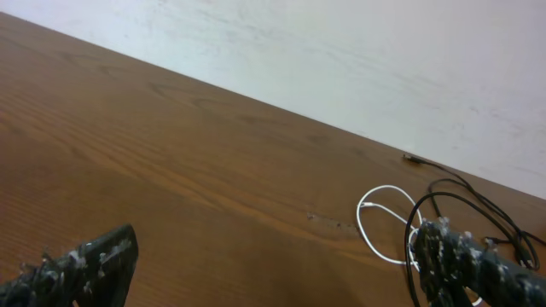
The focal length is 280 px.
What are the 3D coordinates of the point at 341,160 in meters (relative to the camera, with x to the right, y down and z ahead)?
(0.126, 0.015, 0.491)

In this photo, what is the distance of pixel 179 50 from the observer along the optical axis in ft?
1.996

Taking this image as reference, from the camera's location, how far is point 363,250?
1.071 ft

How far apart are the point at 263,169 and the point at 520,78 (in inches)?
19.75

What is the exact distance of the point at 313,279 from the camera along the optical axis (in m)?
0.277

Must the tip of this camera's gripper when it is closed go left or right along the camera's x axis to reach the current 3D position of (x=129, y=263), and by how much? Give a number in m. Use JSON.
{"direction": "left", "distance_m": 0.043}

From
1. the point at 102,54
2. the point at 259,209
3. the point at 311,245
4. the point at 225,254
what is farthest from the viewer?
the point at 102,54

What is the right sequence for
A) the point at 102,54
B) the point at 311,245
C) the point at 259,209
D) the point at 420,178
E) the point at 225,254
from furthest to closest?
the point at 102,54 → the point at 420,178 → the point at 259,209 → the point at 311,245 → the point at 225,254

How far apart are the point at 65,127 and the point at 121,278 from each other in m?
0.376

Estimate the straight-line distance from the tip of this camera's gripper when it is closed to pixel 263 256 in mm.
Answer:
202

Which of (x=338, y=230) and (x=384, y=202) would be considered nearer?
(x=338, y=230)

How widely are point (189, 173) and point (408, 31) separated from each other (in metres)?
0.458

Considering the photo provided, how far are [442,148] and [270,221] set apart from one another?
46.3 cm

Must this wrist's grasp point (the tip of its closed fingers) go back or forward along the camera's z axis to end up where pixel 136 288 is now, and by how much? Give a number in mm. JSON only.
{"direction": "forward", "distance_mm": 131}

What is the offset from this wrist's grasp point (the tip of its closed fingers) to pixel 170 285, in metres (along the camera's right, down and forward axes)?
(-0.086, 0.079, 0.140)

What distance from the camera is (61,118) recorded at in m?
0.383

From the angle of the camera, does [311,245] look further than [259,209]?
No

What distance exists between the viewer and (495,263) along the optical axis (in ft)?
0.217

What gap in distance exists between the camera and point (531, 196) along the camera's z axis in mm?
580

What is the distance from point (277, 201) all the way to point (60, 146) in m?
0.279

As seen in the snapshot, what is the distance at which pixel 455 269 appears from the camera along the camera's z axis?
7.3 centimetres

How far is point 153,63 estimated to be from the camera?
2.094 feet

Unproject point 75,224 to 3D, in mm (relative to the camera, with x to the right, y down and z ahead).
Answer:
(-184, 68, 258)

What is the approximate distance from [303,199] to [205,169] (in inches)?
5.46

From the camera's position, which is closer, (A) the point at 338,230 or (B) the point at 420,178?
(A) the point at 338,230

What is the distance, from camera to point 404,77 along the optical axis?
0.540 metres

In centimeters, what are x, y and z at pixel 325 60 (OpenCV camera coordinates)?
(11.0, -18.5, 55.5)
